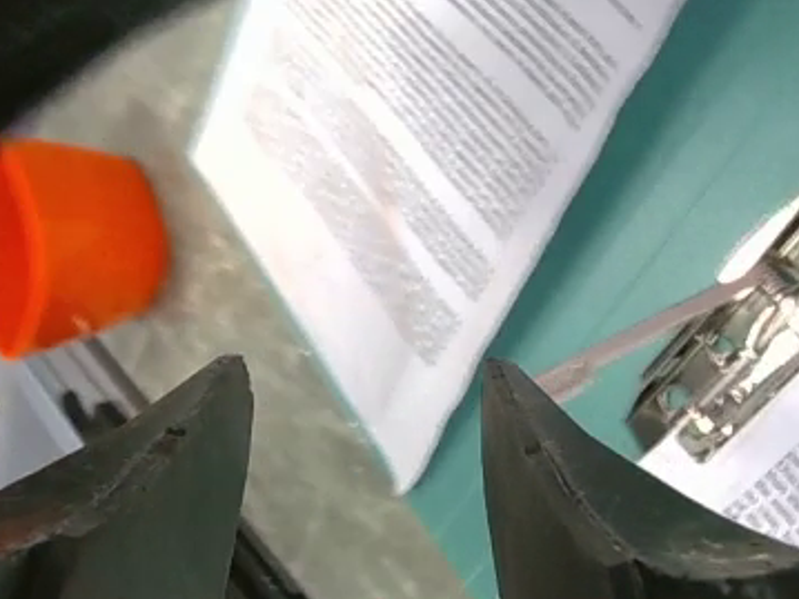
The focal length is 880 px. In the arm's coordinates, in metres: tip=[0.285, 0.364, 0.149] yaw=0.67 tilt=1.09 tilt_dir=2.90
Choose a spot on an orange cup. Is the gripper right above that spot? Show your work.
Orange cup: at (61, 221)
Going straight down, the gripper lands at: (745, 311)
Offset right in the picture ≈ -0.319 m
Offset up in the picture ≈ 0.015 m
Picture right, in the arm's axes = (cos(yaw), sin(yaw)) = (cos(0.67), sin(0.67)) = (0.784, 0.621)
Picture up, in the arm's axes = (-sin(yaw), cos(yaw)) = (-0.621, 0.784)
Move = offset right × picture right + offset up × picture up = -0.319 × (0.784, 0.621) + 0.015 × (-0.621, 0.784) = (-0.259, -0.186) m
New position = tip + move = (0.285, 0.364) + (-0.259, -0.186) = (0.026, 0.178) m
Distance to move = √((-0.259)² + (-0.186)²) = 0.319 m
Lined up (within 0.02 m)? 0.319 ≥ 0.02, so no
